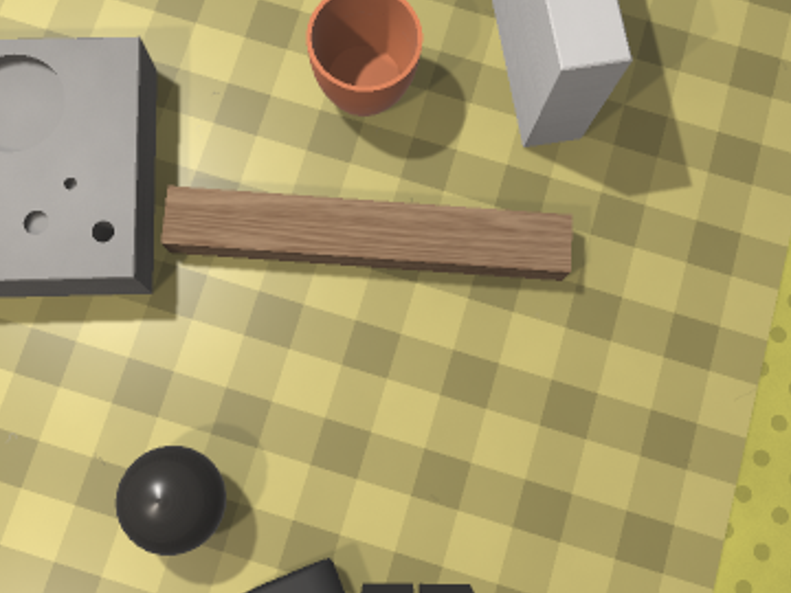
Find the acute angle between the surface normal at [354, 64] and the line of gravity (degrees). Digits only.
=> 0
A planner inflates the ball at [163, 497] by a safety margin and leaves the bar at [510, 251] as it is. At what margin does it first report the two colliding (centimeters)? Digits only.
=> 8.6
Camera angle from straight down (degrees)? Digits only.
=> 12
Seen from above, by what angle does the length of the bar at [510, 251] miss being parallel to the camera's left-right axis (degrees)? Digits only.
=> 4
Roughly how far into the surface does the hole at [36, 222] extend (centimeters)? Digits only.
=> 0.4
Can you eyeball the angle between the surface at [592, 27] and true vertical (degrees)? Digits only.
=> 90
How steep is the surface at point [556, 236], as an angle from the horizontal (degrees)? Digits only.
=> 0
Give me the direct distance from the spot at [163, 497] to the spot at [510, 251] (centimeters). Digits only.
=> 17.6
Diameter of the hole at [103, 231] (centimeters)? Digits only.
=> 0.9
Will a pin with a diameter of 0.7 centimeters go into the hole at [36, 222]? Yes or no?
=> Yes.
